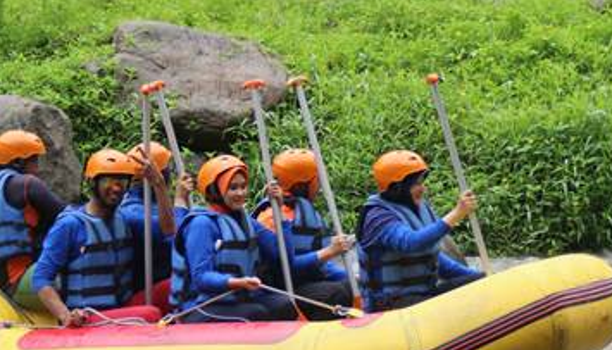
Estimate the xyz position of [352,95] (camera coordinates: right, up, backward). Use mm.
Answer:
(346, 589, -24067)

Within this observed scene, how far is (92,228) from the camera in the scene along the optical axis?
51.5ft

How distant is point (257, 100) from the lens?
53.4 ft

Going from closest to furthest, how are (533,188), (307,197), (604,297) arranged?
1. (604,297)
2. (307,197)
3. (533,188)

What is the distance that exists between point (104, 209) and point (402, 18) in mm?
11345

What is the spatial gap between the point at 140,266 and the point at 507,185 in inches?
227

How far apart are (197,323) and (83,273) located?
0.87 metres

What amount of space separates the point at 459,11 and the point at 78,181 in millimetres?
5709

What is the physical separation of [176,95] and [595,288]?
9.67m

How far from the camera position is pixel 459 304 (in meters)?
13.6

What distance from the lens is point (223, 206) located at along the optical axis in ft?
50.3

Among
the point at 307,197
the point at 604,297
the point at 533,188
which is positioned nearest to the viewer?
the point at 604,297

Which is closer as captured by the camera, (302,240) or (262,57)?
(302,240)

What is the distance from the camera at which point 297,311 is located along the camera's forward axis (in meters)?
15.4

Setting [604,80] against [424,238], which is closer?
[424,238]

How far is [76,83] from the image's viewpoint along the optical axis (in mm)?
23830

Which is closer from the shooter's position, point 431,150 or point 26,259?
point 26,259

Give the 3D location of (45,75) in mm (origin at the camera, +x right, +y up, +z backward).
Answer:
(-1920, 738, -23925)

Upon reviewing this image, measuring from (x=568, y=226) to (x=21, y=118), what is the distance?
3.78 meters

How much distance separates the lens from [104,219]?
622 inches

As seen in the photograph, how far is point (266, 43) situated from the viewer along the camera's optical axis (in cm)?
2603

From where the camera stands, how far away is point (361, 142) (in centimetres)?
2275

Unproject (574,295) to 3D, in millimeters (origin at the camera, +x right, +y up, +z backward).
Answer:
(1141, -512, -13740)
